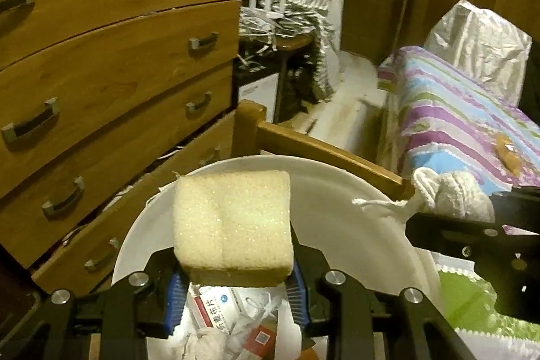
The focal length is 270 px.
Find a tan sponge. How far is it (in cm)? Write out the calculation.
Location: (231, 231)
Opposite edges: (173, 232), (289, 227)
Size in the image = √((289 - 173)² + (232 - 227)²) = 116 px
Physical size ≈ 3.7 cm
Depth = focal length · physical size / size in the image = 270 · 3.7 / 116 = 8.6 cm
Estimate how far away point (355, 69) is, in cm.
200.8
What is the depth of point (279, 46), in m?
0.927
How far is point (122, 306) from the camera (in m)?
0.062
